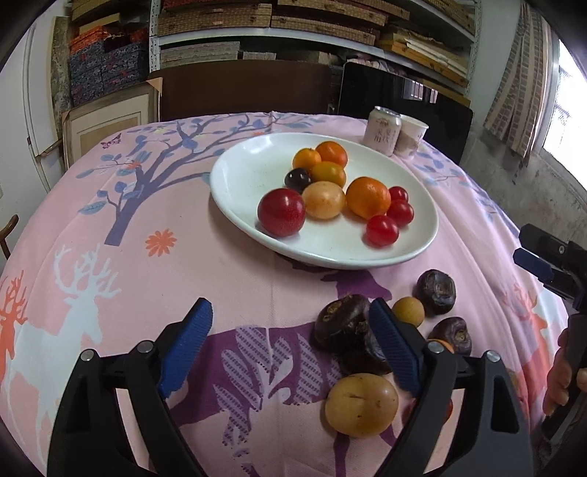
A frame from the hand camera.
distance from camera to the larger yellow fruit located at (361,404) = 89 millimeters
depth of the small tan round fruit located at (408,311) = 140 millimeters
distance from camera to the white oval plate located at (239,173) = 247 millimeters
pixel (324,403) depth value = 113 millimeters
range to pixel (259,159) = 279 millimeters
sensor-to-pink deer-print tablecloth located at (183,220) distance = 209 millimeters
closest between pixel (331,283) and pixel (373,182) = pixel (331,283)
